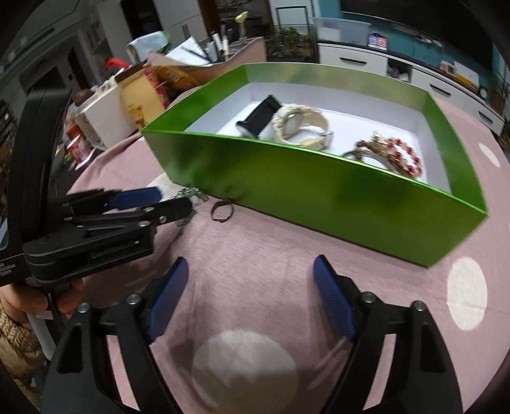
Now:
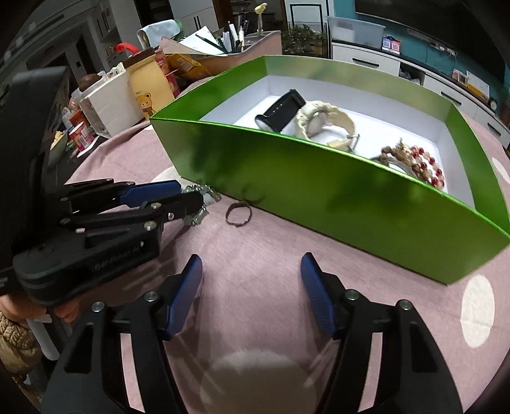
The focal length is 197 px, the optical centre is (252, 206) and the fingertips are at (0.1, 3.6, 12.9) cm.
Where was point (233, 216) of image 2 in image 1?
[217, 213]
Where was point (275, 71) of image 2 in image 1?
[256, 78]
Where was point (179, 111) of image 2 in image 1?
[168, 122]
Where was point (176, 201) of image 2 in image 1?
[168, 206]
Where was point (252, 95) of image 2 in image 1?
[235, 102]
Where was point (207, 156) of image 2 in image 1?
[195, 163]
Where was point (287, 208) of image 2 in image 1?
[265, 203]
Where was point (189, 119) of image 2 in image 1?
[177, 130]
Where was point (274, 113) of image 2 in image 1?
[253, 119]
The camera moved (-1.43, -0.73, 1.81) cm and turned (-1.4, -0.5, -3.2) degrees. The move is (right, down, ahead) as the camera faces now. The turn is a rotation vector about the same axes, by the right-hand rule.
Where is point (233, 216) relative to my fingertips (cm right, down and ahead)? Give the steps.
In image 1: (217, 213)
Lens distortion: too large to triangulate
Depth ≈ 15.7 cm
Right of the camera = (x - centre x) × depth / focal length = (233 - 252) × 15.7 / 197 = -1.5 cm
Down from the camera = (y - centre y) × depth / focal length = (216 - 206) × 15.7 / 197 = 0.8 cm
From the fingertips = (right, down, depth) - fingertips = (-1.5, 0.8, 15.7) - (0.1, 3.6, 12.9) = (-1.6, -2.8, 2.8) cm
Between the fingers? no
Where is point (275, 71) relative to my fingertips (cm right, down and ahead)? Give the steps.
In image 1: (256, 78)
Lens distortion: too large to triangulate
Depth ≈ 24.0 cm
Right of the camera ≈ 3.5 cm
Down from the camera ≈ -20.2 cm
From the fingertips = (right, down, depth) - fingertips = (3.5, -20.2, 24.0) - (0.1, 3.6, 12.9) = (3.4, -23.8, 11.1) cm
Between the fingers? no
